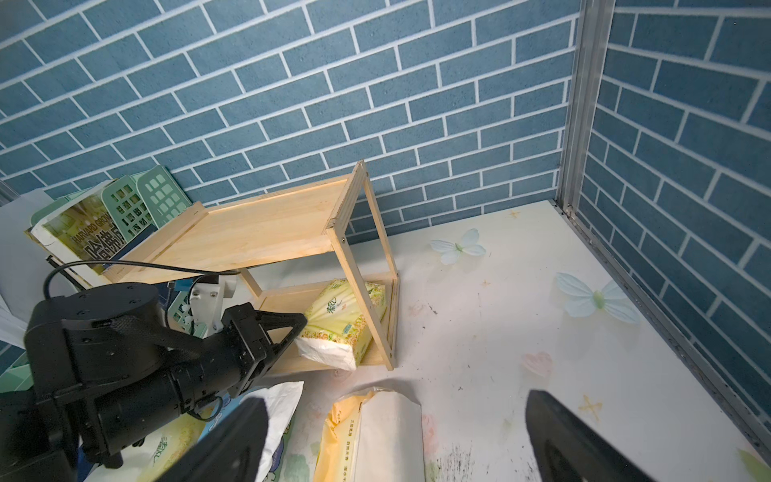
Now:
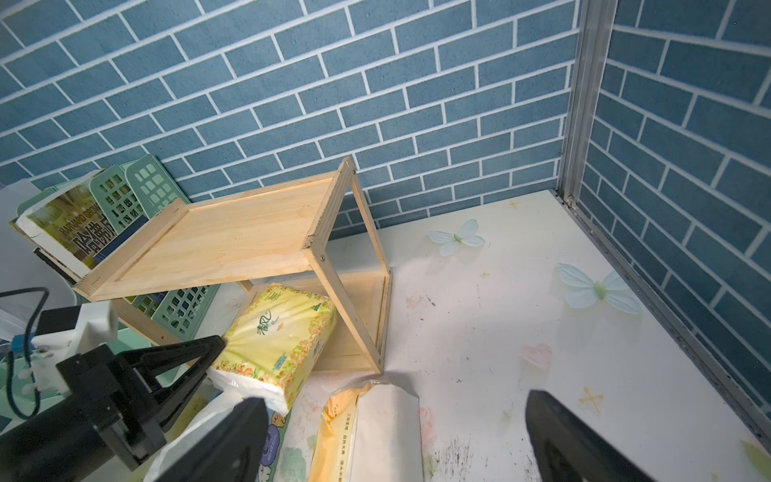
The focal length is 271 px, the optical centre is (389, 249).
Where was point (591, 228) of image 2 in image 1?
[590, 238]
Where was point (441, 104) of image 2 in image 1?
[442, 117]
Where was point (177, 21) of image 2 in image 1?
[190, 40]
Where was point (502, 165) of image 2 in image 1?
[502, 176]
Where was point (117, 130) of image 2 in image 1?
[129, 142]
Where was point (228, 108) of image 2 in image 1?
[236, 121]
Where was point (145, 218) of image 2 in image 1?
[154, 227]
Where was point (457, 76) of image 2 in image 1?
[458, 91]
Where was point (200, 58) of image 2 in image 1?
[211, 75]
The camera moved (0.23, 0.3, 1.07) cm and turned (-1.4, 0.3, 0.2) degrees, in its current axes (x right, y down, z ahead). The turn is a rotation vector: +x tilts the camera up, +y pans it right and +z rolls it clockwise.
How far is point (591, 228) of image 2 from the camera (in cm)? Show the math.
Match in image 1: (590, 238)
Lens distortion: small
Without the rotation = (590, 238) rotated by (1.4, -0.3, -0.2) degrees = (588, 231)
Shift in x = 588 - 591 = -3 px, too small to triangulate
Depth by eye ≈ 54.3 cm
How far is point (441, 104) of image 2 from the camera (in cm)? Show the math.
Match in image 1: (442, 117)
Lens distortion: small, but non-square pixels can throw off triangulation
Depth by eye ≈ 50.1 cm
